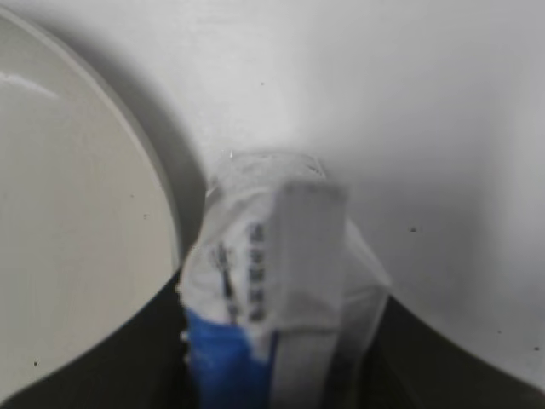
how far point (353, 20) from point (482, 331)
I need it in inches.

Best guess: 5.7 inches.

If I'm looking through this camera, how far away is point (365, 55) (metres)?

I'd say 0.167 metres.

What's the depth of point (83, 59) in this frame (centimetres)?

It's about 16.9 centimetres away.

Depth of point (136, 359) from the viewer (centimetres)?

I'd say 6.8 centimetres.

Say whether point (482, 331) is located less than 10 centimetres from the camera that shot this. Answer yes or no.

no

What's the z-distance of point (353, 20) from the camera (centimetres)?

About 16.5 centimetres.

